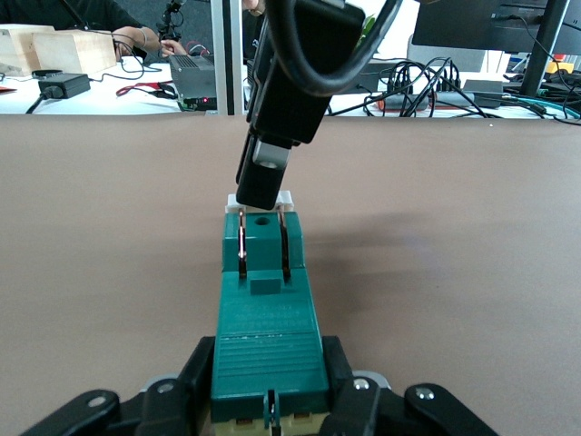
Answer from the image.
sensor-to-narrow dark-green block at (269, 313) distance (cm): 15
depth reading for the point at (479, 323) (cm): 19
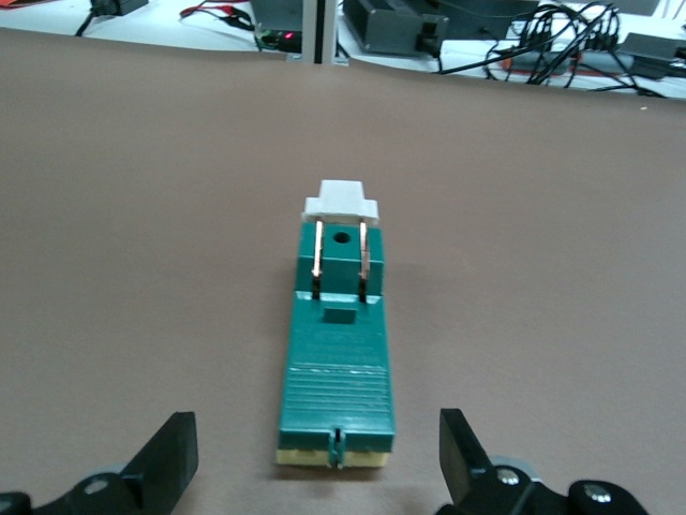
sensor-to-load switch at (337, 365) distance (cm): 16
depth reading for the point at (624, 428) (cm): 19
